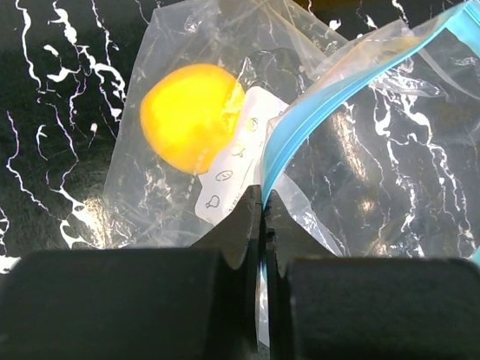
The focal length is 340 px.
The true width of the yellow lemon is 70mm.
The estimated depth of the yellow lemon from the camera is 255mm.
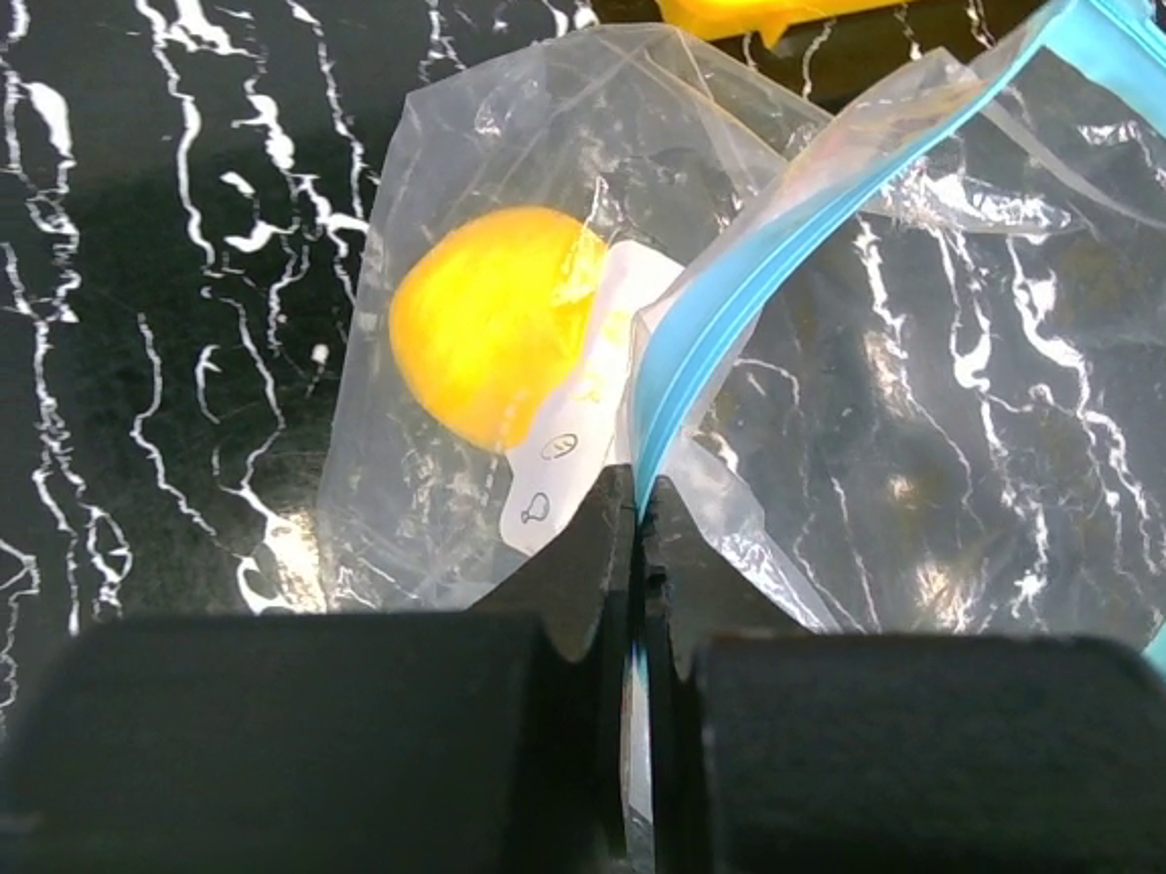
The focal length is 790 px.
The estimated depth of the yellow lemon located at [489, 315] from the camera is 263mm.
